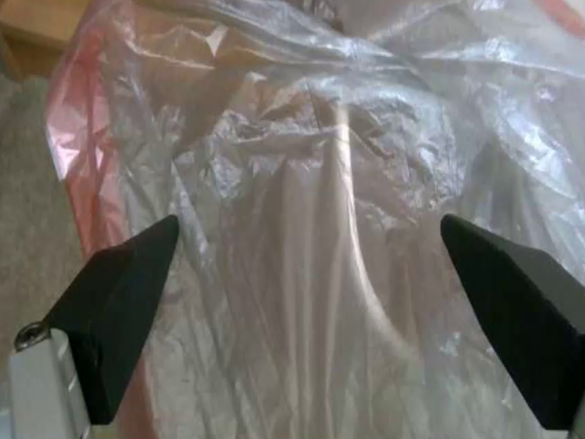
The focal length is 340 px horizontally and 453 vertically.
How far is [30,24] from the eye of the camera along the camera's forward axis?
0.36 metres

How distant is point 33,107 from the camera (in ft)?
1.29

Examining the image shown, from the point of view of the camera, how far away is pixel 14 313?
321mm

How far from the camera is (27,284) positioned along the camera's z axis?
13.07 inches

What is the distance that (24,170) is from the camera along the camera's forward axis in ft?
1.20

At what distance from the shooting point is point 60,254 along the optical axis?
1.145ft

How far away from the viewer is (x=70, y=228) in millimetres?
360
